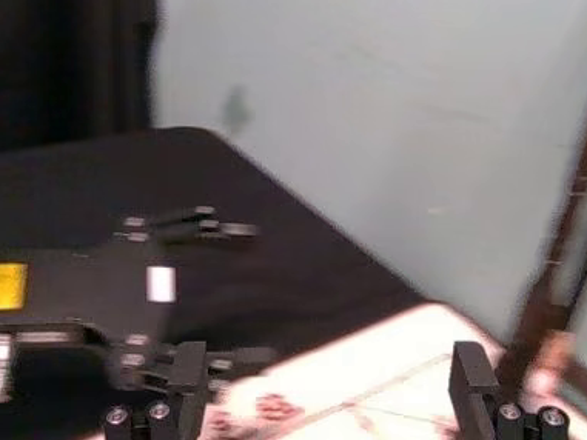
**Question:** How far is the spot at x=30, y=59 from me, looking through this camera? Tell me briefly.
**Answer:** 0.885 meters from the camera.

**Question:** Need the closer of the spot at x=462, y=390 and the spot at x=550, y=246 to the camera. Tell me briefly.
**Answer:** It looks like the spot at x=462, y=390 is nearer.

**Question:** How far is the spot at x=510, y=285 from where the picture was taken? Tell me briefly.
**Answer:** Roughly 0.471 meters from the viewpoint.

**Question:** Quick one: the spot at x=219, y=3 nearer the lens than the spot at x=404, y=336? Yes or no?
**Answer:** No

**Question:** Camera-to-spot at x=576, y=382 range? Tell me briefly.
**Answer:** 0.318 meters or so.

**Question:** Estimate how far the spot at x=404, y=336 lies from the spot at x=219, y=3 in the physical scene. Tell me briefly.
**Answer:** About 0.470 meters.

